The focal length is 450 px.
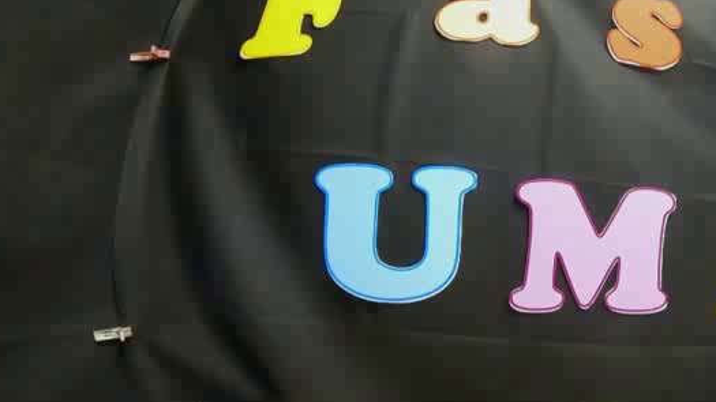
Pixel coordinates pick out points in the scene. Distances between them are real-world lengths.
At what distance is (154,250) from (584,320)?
3.469ft

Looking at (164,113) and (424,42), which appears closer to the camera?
(424,42)

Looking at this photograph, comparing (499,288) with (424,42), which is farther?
(424,42)

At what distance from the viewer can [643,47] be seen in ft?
2.703

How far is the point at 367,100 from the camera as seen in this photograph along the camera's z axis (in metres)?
0.983

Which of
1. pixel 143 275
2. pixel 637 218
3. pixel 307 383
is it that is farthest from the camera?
pixel 143 275

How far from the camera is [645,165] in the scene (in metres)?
0.798

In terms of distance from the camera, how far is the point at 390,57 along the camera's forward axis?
0.982 meters

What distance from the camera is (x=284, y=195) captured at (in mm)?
1007

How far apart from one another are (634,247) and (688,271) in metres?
0.147

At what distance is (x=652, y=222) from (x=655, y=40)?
51.6 centimetres

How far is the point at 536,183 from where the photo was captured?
2.826 feet

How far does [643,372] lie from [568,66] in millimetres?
814

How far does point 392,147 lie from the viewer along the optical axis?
95.5 centimetres

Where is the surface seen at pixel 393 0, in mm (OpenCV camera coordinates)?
(41, -565, 1003)

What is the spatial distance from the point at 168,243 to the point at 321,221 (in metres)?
0.430

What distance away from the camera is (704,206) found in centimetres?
74.6

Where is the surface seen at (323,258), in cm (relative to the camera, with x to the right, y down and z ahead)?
(-7.8, 13.7, 96.4)

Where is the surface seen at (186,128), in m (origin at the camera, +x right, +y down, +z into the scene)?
(-0.471, -0.222, 1.096)

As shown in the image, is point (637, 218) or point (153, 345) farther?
point (153, 345)

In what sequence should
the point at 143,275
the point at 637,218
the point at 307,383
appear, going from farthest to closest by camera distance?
the point at 143,275, the point at 307,383, the point at 637,218

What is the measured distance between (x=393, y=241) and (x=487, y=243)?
0.650 ft

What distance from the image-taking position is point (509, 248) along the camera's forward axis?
2.836 feet
